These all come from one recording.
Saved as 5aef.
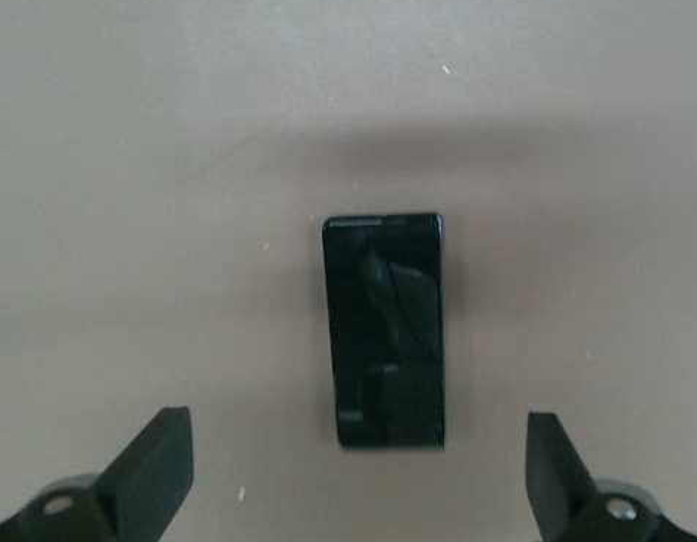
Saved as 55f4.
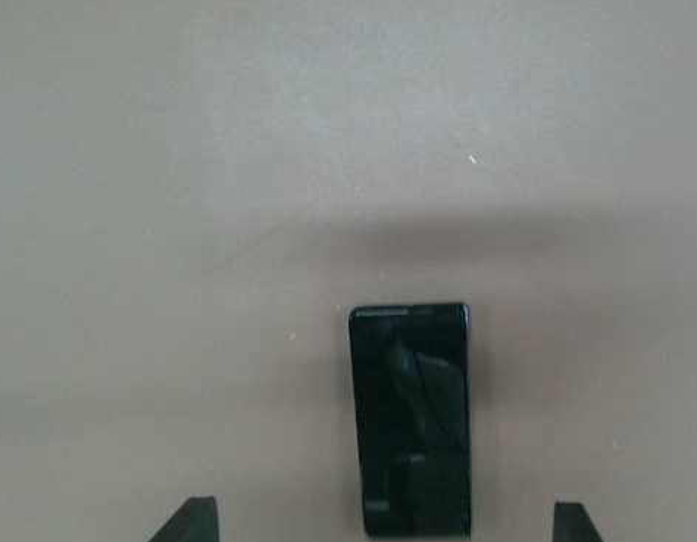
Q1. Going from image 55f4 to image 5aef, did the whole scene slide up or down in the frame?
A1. Up

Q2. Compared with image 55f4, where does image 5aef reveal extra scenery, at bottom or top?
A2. Bottom

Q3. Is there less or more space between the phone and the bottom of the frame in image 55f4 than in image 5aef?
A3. Less

